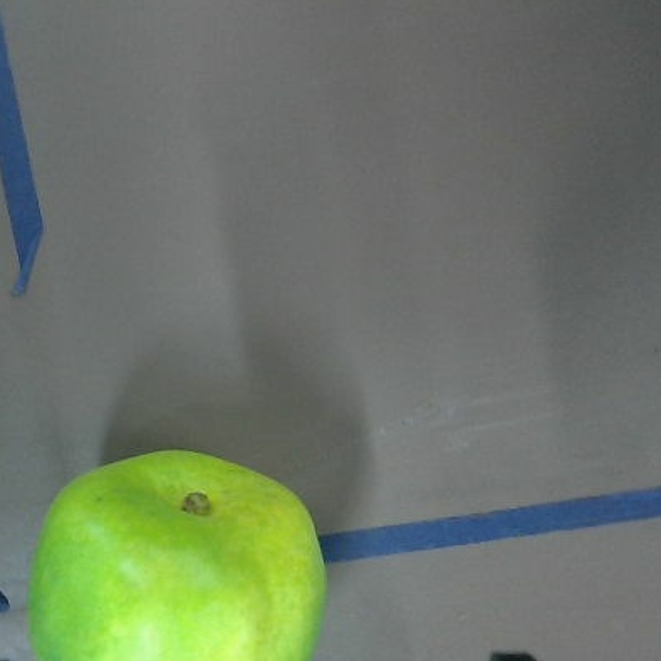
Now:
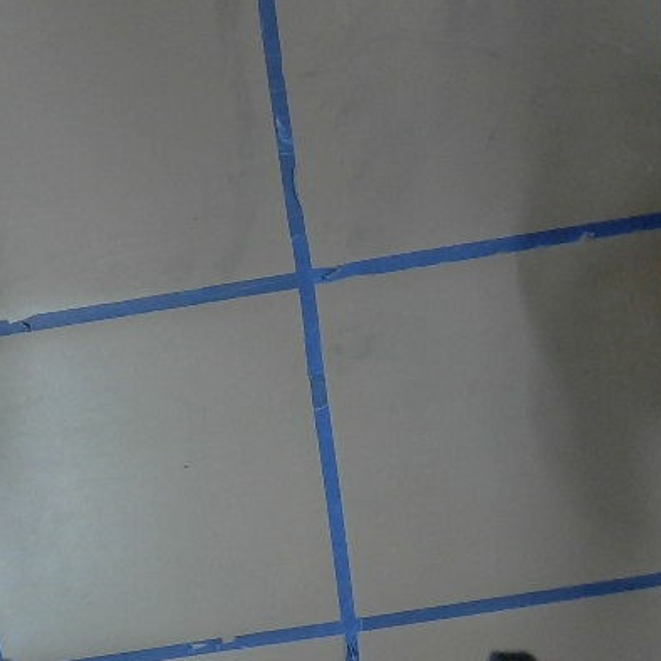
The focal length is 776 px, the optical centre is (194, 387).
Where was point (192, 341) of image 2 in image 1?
[628, 587]
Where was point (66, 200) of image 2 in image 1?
[386, 317]
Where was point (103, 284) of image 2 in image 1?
[453, 479]
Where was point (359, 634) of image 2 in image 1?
out of view
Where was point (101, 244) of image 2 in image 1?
[454, 401]
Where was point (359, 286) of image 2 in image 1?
out of view
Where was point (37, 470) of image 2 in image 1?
out of view
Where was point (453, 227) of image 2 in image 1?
out of view
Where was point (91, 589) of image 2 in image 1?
out of view
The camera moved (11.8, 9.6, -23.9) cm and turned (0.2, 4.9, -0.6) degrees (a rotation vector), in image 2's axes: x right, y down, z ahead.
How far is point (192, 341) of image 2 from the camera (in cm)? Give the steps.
In image 1: (628, 587)
Lens distortion: small
Without the rotation = (628, 587) rotated by (-0.2, -4.9, 0.6) degrees = (543, 585)
Disparity in x = 543 - 192 = 351 px
Pixels from centre = 543 - 194 = 349 px
Depth = (focal length * move right - pixels from centre * move ahead) / disparity = (776 * 11.8 - 349 * (-23.9)) / 351 = (9156.8 - (-8341.1)) / 351 = 17497.9 / 351 = 49.9 cm
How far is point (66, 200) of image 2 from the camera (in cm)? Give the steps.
In image 1: (386, 317)
Lens distortion: small
Without the rotation = (386, 317) rotated by (-0.2, -4.9, 0.6) degrees = (318, 323)
Disparity in x = 318 - 66 = 252 px
Pixels from centre = 318 - 194 = 124 px
Depth = (focal length * move right - pixels from centre * move ahead) / disparity = (776 * 11.8 - 124 * (-23.9)) / 252 = (9156.8 - (-2963.6)) / 252 = 12120.4 / 252 = 48.1 cm
